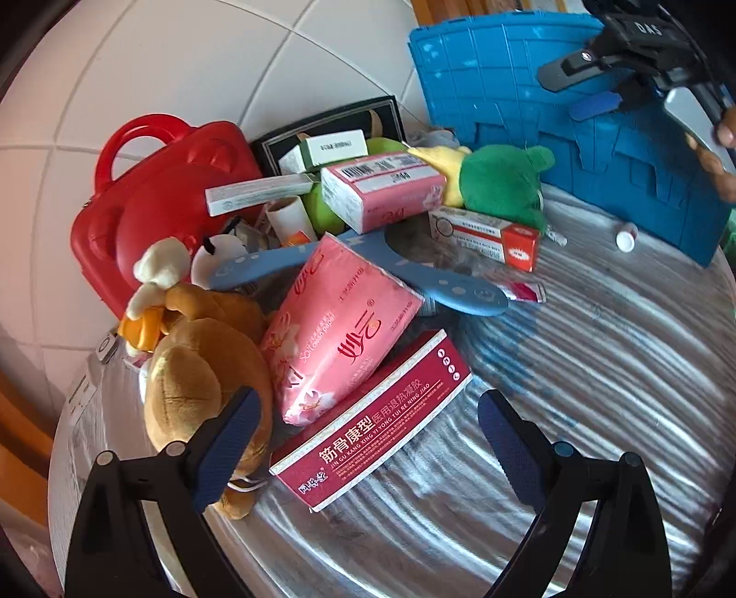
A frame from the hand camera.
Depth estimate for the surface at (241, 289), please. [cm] about 23.4 cm
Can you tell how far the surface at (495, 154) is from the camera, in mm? about 272 mm
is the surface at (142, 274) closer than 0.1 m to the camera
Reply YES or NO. NO
